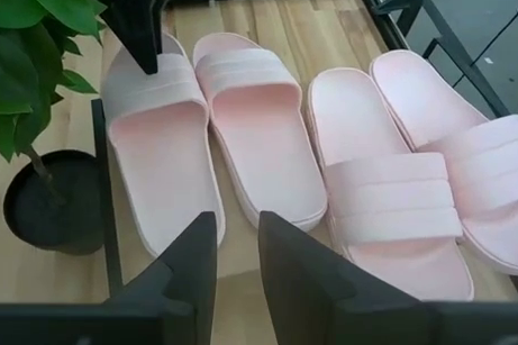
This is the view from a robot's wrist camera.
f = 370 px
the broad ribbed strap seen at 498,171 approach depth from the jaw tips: 19.0 cm
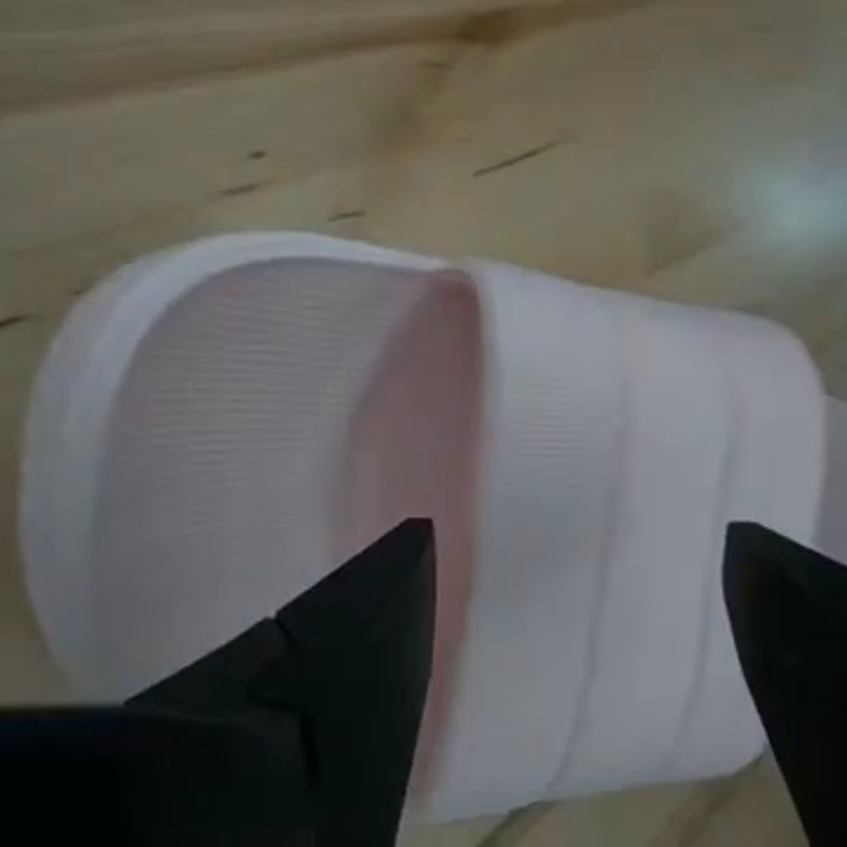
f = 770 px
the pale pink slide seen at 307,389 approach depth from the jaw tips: 3.6 cm
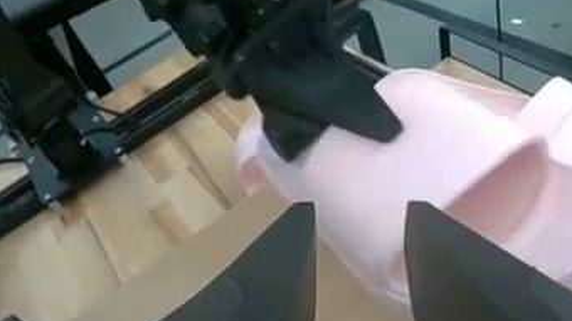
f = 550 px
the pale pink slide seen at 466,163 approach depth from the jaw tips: 10.5 cm
